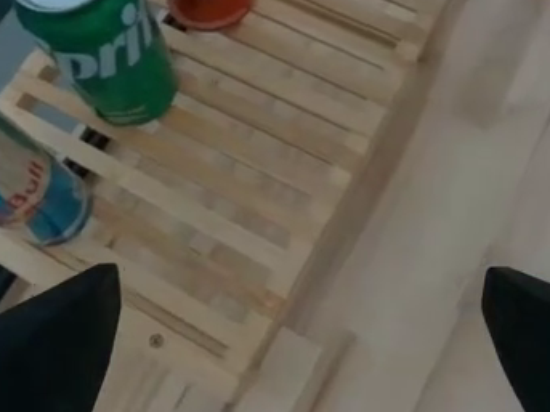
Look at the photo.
How far is the spot at (390,340) from where the picture was taken?
=> Approximately 47.3 centimeters.
Kindly provide the distance between the spot at (185,98) and the spot at (390,340).
=> About 28.1 centimeters.
How far is the spot at (162,76) from where the picture was taken?
=> That's 32.6 centimeters.
